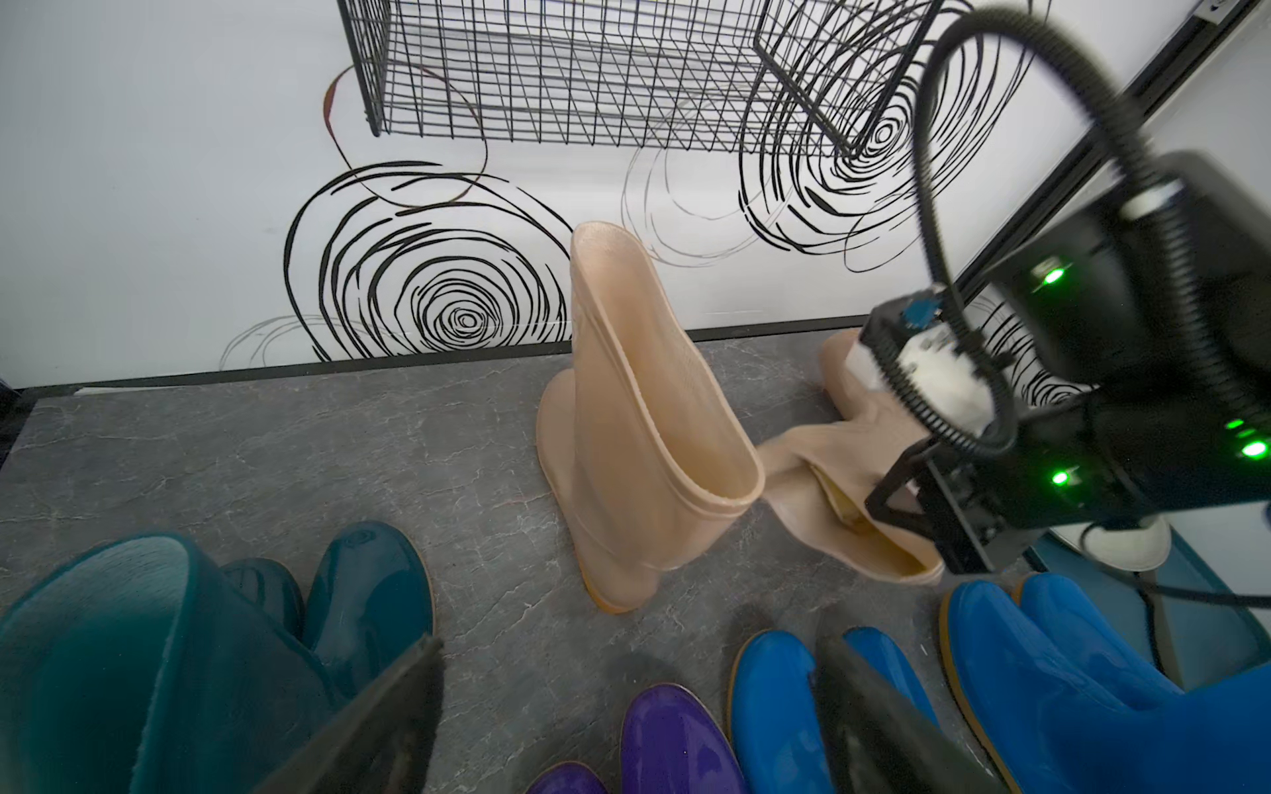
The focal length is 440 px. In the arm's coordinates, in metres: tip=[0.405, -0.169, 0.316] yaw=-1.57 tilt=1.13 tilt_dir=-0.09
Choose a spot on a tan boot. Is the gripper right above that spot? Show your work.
Tan boot: pixel (677, 470)
Going straight down, the gripper lands at: (555, 734)
Offset right in the image ≈ 0.030 m
Offset up in the image ≈ 0.075 m
Image right, in the arm's axes = (cos(yaw), sin(yaw)) = (cos(-1.57), sin(-1.57)) = (0.001, -1.000)
Image up, in the arm's axes = (-sin(yaw), cos(yaw)) = (1.000, 0.001)
Move = offset right × image right + offset up × image up = 0.030 × (0.001, -1.000) + 0.075 × (1.000, 0.001) = (0.075, -0.030) m
Goal = tip + move = (0.405, -0.169) + (0.075, -0.030) = (0.480, -0.199) m
Distance to move = √(0.075² + (-0.030)²) = 0.081 m
Lined up (within 0.02 m)? 0.081 ≥ 0.02, so no
